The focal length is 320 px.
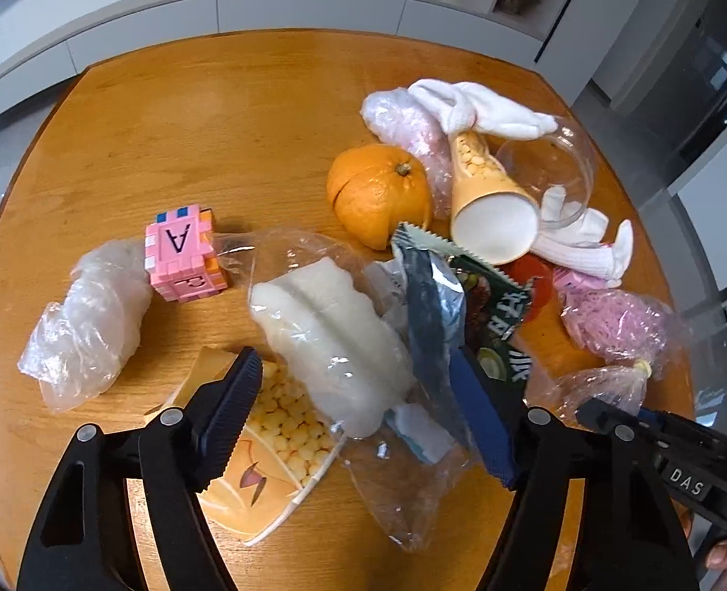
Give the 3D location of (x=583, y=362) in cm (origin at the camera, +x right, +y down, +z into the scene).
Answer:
(16.9, 5.2, 19.9)

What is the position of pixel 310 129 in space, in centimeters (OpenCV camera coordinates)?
(-4.2, -13.2, 22.8)

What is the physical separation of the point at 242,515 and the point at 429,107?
249 millimetres

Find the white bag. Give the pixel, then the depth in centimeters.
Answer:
[336, 327], 13.1 centimeters

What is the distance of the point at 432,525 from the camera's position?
0.137 metres

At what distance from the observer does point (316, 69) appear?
0.266m

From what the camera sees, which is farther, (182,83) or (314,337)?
(182,83)

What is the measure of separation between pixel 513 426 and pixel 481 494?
0.113m

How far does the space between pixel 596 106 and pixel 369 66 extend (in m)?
2.239

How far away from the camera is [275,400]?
140mm

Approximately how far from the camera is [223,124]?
21.7 centimetres

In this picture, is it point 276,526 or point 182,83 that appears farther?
point 182,83

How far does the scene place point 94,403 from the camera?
0.128 meters

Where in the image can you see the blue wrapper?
(431,311)

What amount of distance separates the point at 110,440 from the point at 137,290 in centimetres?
9.2

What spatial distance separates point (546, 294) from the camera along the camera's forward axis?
172 millimetres

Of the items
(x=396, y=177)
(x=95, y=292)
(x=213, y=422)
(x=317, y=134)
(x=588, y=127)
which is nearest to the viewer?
(x=213, y=422)

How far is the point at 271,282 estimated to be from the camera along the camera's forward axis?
0.133 m

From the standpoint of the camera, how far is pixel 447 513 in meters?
0.142
